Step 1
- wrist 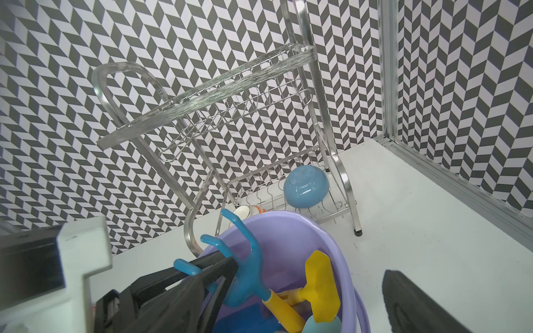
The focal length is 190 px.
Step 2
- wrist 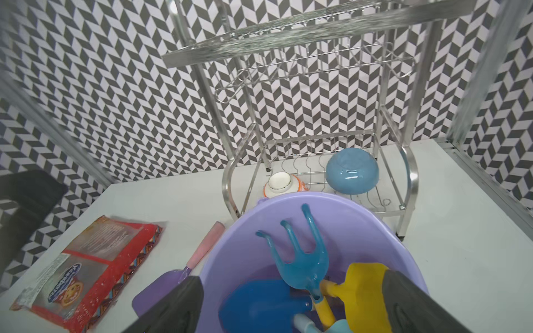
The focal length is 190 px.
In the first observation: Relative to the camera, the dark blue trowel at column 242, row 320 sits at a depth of 0.255 m.
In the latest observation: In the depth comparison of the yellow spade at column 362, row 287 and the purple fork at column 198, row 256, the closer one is the yellow spade.
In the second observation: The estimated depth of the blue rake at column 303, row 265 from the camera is 0.248 m.
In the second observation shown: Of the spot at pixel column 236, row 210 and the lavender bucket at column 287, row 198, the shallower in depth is the lavender bucket at column 287, row 198.
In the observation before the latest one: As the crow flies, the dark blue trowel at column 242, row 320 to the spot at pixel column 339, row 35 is 0.599 m.
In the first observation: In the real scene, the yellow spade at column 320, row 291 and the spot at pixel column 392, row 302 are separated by 0.129 m, point to point.
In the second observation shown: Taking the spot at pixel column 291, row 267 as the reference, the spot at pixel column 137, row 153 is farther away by 0.395 m.
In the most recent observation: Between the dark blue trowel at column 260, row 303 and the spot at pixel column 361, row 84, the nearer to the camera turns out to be the dark blue trowel at column 260, row 303.
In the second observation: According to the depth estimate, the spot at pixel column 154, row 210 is 0.551 m from the camera.
